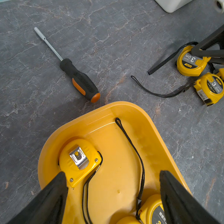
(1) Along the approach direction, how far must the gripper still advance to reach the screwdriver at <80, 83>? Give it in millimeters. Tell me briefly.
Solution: About 157 millimetres, forward only.
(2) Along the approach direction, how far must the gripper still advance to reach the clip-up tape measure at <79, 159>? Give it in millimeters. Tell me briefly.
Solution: About 75 millimetres, forward only.
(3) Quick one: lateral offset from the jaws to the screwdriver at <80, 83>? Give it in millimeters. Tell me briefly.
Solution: 57 millimetres left or so.
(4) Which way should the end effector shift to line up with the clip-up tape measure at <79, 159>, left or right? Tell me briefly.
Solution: Hmm, left.
